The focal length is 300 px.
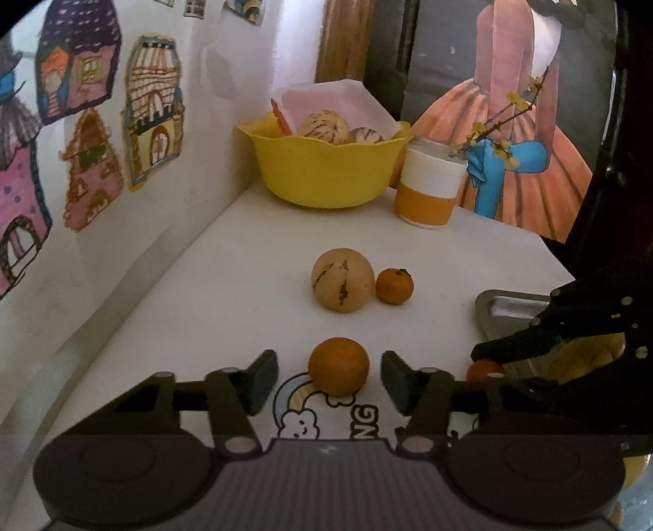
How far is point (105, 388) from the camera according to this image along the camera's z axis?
0.13 metres

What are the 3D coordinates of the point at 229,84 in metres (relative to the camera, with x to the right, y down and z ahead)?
(-0.107, -0.216, 0.264)

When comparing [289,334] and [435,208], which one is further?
[435,208]

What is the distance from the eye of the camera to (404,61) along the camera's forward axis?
0.52 meters

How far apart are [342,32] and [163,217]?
0.38 meters

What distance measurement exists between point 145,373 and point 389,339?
0.509 ft

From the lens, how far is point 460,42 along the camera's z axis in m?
0.46

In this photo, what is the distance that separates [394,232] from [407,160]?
3.63 inches

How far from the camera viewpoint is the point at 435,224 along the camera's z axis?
0.36 meters

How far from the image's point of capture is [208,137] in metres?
0.25

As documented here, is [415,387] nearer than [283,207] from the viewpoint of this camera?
Yes

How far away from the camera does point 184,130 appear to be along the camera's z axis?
0.20m

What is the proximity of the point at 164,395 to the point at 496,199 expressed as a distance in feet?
2.63

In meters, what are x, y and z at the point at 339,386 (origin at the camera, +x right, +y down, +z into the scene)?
(0.006, 0.052, 0.148)

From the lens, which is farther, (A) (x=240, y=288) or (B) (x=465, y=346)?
(A) (x=240, y=288)

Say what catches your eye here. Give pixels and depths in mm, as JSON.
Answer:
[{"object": "white table", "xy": [203, 286], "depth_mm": 216}, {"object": "small tangerine", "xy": [394, 286], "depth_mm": 220}, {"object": "orange-and-white cup", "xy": [429, 191], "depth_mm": 335}, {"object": "yellow bowl", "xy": [326, 179], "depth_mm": 304}, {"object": "orange", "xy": [338, 366], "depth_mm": 147}, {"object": "pale striped melon", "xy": [343, 280], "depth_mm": 199}]

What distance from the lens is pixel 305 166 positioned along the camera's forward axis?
11.49 inches

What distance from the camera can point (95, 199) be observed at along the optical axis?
116 millimetres
